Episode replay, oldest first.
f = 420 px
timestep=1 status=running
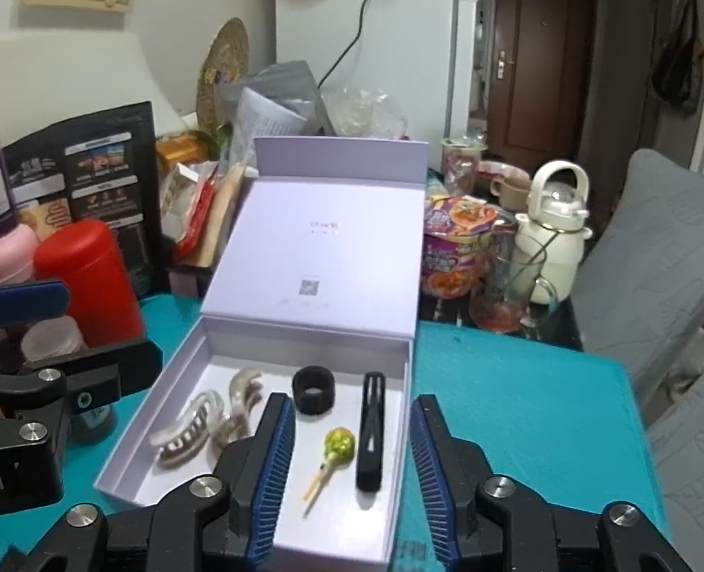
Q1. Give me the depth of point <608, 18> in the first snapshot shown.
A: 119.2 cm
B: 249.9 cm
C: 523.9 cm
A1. B

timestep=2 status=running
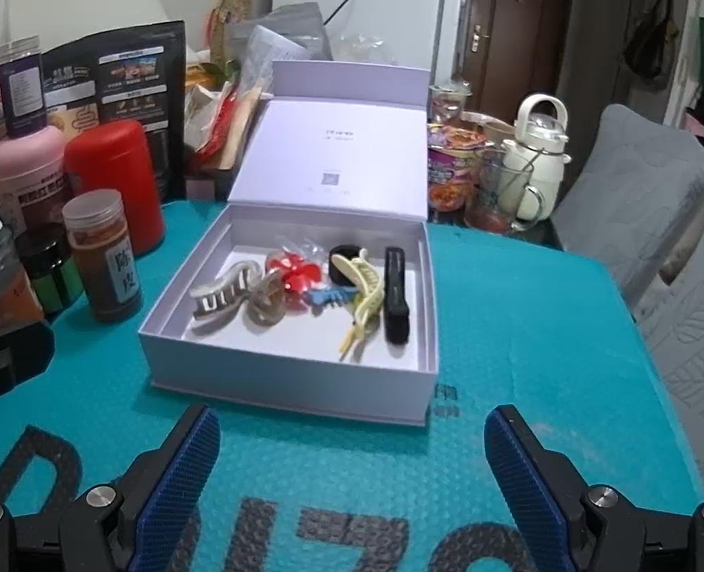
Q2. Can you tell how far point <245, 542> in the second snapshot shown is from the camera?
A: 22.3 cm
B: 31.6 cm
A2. A

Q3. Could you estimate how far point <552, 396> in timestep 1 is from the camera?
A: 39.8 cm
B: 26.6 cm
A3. A

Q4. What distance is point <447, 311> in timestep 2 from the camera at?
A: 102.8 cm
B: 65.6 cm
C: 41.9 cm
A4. C

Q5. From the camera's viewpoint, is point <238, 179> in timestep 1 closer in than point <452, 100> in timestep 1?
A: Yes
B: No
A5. A

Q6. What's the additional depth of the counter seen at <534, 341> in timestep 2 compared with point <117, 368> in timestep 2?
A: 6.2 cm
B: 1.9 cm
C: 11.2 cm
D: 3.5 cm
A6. A

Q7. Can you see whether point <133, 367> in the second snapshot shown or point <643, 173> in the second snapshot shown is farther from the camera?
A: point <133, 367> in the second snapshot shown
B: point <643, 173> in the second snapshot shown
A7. B

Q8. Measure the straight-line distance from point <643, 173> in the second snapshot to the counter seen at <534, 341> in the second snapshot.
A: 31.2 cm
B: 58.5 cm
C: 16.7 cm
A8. B

